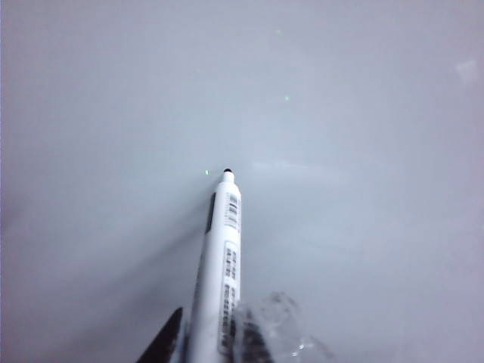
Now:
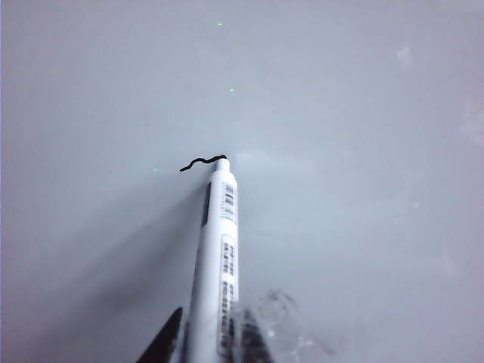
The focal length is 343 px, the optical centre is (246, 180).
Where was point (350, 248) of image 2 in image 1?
[437, 264]
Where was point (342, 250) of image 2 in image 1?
[427, 266]
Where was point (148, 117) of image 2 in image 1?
[226, 113]
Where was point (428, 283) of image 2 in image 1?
out of view
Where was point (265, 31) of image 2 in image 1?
[357, 26]
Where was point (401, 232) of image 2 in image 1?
out of view
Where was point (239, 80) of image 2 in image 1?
[324, 77]
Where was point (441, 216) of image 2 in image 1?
out of view
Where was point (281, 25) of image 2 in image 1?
[377, 19]
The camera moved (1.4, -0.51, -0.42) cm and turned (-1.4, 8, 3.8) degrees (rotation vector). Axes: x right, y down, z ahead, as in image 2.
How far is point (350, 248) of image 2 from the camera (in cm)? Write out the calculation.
In image 1: (437, 264)
Lens distortion: small
Without the rotation = (437, 264) rotated by (1.4, -8, -3.8) degrees = (382, 240)
Parallax in x = 382 - 350 = 32 px
Pixels from centre = 382 - 246 = 136 px
Depth = (focal length · move right - pixels from centre · move ahead) / parallax = (343 · 1.4 - 136 · (-0.42)) / 32 = (480.2 - (-57.12)) / 32 = 537.32 / 32 = 16.8 cm
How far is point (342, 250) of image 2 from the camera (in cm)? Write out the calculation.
In image 1: (427, 266)
Lens distortion: small
Without the rotation = (427, 266) rotated by (1.4, -8, -3.8) degrees = (373, 242)
Parallax in x = 373 - 342 = 31 px
Pixels from centre = 373 - 246 = 127 px
Depth = (focal length · move right - pixels from centre · move ahead) / parallax = (343 · 1.4 - 127 · (-0.42)) / 31 = (480.2 - (-53.34)) / 31 = 533.54 / 31 = 17.2 cm
